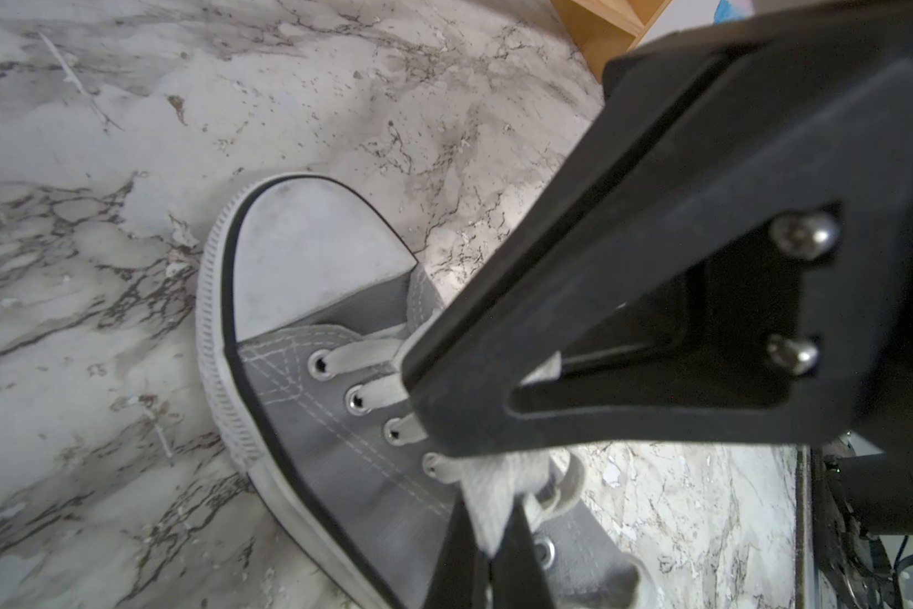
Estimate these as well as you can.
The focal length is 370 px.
**Question:** If you convert top-origin pixel y to y-up coordinates using y' = height - y, which has the larger y', the grey canvas low-top shoe near <326, 451> or the scuffed white rubber toe cap near <309, 254>?
**Answer:** the scuffed white rubber toe cap

**Question:** Which edge of the grey canvas low-top shoe near <326, 451>, left or right as the camera sees it, should a person grab to hold it at the end nearest the gripper?
**Answer:** right

